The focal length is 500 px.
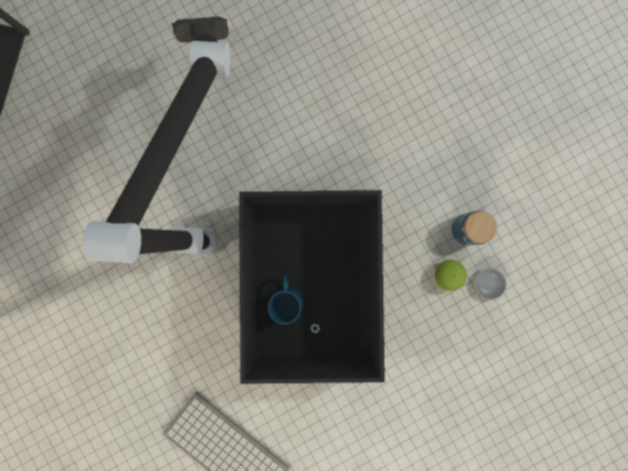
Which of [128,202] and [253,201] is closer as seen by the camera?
[128,202]

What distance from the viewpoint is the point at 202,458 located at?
1230mm

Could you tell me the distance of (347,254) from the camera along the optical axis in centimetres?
125.7

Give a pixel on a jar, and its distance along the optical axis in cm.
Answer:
(474,228), 114.7 cm

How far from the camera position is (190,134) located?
1.27 meters

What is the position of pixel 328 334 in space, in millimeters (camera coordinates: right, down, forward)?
(36, 247, 1251)

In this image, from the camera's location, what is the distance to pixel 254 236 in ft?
4.03

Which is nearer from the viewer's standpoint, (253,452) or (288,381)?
(288,381)

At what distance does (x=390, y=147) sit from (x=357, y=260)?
29.8 centimetres

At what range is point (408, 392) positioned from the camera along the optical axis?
1.25m

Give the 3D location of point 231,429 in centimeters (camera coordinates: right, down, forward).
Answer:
(-20.5, 47.8, 123.2)

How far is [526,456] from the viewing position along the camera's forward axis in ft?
4.07

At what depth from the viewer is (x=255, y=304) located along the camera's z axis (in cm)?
123.1

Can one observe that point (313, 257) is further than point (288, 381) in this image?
Yes

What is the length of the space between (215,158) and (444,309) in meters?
0.69

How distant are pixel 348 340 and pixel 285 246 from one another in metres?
0.28

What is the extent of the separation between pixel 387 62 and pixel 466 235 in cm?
48.7

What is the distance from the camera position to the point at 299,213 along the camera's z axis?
126.1cm

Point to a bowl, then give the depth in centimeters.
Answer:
[490, 284], 125.0 centimeters
